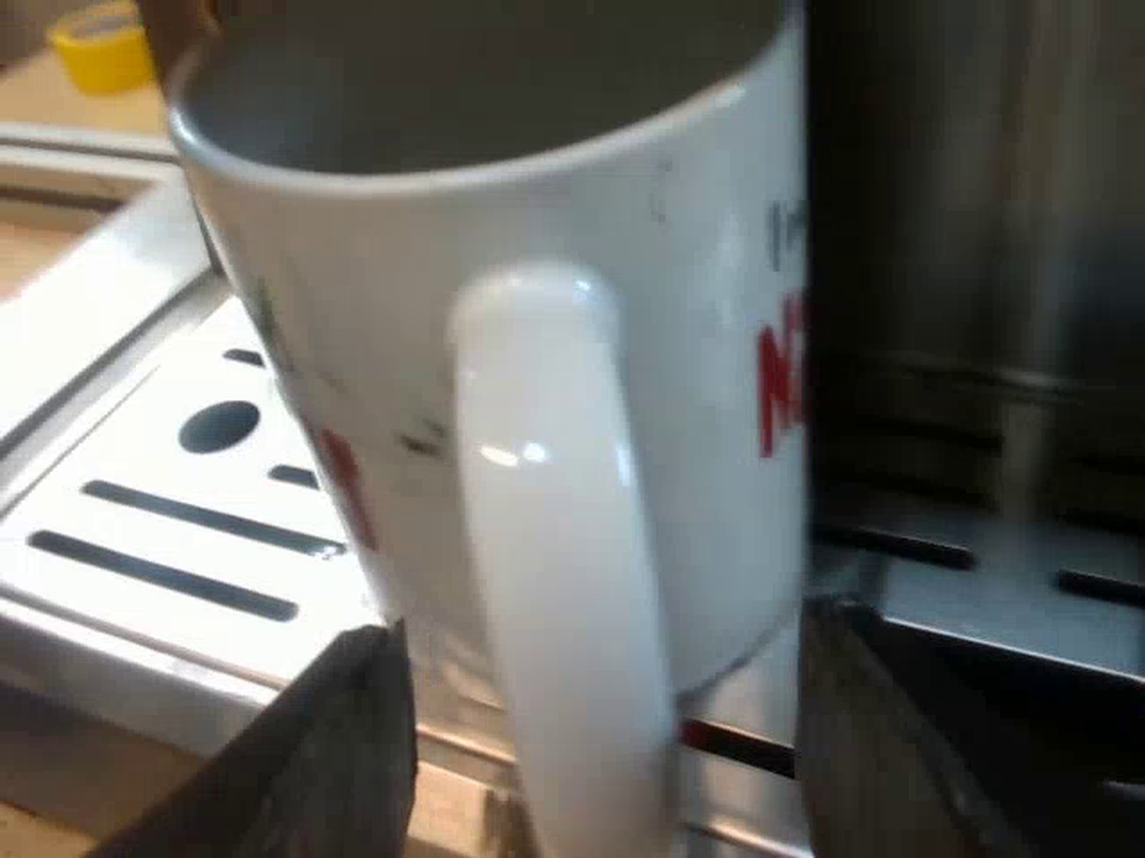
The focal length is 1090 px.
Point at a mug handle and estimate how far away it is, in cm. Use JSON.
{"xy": [555, 510], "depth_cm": 10.6}
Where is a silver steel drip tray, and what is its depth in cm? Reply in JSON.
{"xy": [176, 576], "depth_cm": 21.4}
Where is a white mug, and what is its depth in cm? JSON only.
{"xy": [507, 224], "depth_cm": 11.8}
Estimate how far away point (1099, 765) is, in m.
0.166
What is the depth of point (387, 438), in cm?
14.3
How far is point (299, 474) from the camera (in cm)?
23.1
